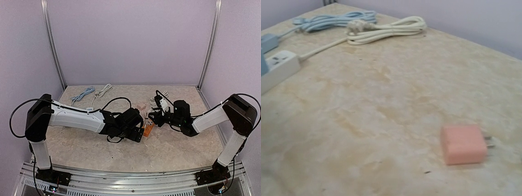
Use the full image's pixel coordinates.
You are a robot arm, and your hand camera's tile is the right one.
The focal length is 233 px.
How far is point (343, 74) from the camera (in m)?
0.396
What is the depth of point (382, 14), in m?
0.632
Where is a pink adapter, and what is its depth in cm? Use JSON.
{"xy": [464, 145], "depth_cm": 22.8}
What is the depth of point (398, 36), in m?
0.494
